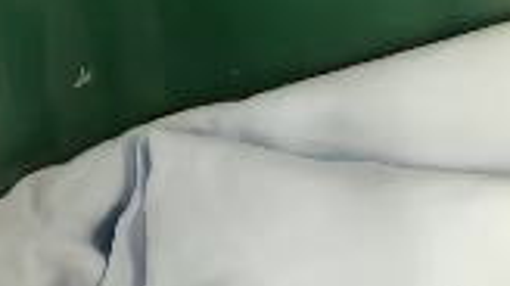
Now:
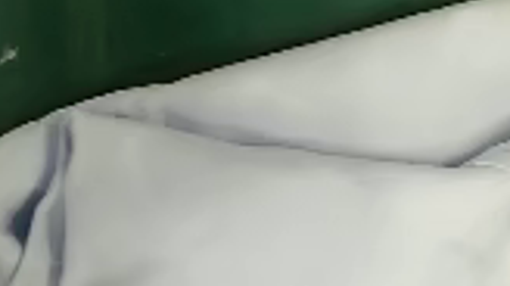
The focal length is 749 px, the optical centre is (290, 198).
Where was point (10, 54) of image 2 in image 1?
[87, 76]
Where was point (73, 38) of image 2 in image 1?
[144, 61]
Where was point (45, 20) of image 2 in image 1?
[118, 44]
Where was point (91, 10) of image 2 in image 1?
[161, 34]
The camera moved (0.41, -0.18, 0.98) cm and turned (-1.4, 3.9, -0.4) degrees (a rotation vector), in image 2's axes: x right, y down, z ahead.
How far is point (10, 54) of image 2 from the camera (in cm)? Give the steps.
Match in image 1: (87, 76)
Lens distortion: small
Without the rotation = (87, 76) rotated by (1.4, -3.9, 0.4) degrees = (31, 53)
Disparity in x = 31 - 10 = 21 px
Pixels from centre = 31 - 290 = -259 px
Depth = (focal length * move right - pixels from centre * move ahead) / disparity = (749 * 0.41 - (-259) * 0.98) / 21 = (307.09 - (-253.82)) / 21 = 560.91 / 21 = 26.7 cm
